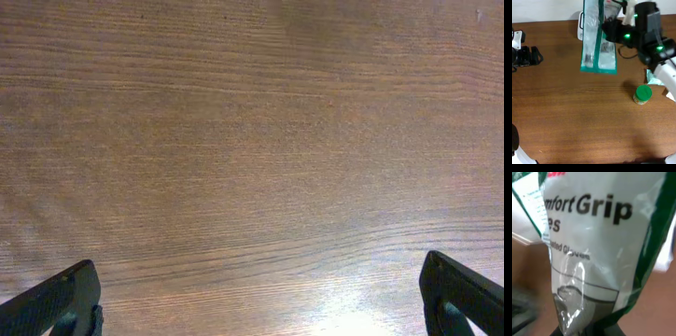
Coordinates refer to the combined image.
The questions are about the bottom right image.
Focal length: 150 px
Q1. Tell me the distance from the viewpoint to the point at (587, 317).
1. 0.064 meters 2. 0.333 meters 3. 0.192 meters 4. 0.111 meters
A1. 1

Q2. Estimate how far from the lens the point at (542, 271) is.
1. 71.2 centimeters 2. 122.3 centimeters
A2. 1

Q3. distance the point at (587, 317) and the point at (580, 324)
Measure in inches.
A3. 0.2 inches

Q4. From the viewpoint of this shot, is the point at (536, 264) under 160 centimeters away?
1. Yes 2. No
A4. 1

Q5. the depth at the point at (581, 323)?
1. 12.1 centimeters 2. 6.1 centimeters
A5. 2

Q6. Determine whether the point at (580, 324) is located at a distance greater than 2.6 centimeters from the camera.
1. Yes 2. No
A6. 1

